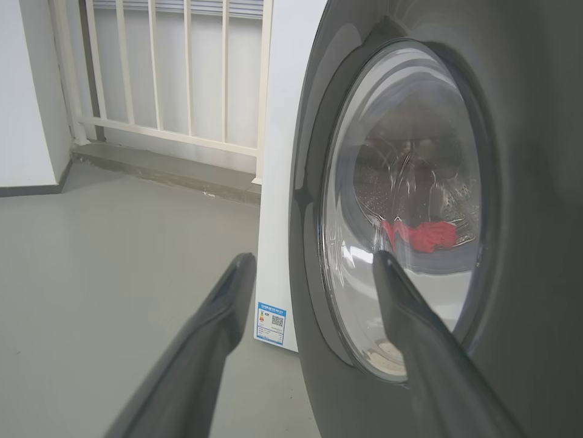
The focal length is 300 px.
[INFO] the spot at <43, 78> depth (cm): 134
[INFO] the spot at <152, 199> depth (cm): 151
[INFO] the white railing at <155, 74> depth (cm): 146
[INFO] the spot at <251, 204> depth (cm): 152
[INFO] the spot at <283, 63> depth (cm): 46
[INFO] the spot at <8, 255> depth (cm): 99
